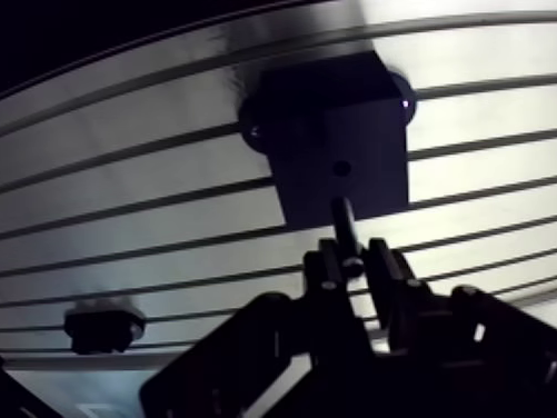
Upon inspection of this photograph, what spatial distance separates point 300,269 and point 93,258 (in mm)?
196

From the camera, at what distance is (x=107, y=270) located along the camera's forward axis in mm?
384

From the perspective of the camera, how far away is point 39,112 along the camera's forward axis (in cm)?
27.7

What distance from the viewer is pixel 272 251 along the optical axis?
0.369 metres

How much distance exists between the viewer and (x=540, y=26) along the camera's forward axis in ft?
0.764

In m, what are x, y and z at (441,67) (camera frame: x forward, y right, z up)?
(0.258, 0.109, 0.094)

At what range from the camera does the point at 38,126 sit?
28.0 centimetres

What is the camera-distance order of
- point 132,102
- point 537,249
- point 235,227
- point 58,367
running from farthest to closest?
point 58,367, point 537,249, point 235,227, point 132,102

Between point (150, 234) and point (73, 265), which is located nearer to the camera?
point (150, 234)

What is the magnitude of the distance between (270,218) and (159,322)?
19.5 cm

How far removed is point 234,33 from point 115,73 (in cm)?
8.4

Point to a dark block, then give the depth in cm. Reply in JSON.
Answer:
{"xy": [319, 121], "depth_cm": 20.9}

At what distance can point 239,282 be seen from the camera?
1.294 ft

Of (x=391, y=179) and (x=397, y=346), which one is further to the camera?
(x=391, y=179)

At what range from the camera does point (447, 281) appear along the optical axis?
15.84 inches

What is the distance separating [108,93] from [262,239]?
0.564ft

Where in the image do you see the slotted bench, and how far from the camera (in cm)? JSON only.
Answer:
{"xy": [519, 145], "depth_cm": 29.7}

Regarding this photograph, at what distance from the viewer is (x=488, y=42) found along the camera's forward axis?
0.244m

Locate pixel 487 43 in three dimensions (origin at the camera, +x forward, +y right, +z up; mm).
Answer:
(245, 139, 110)
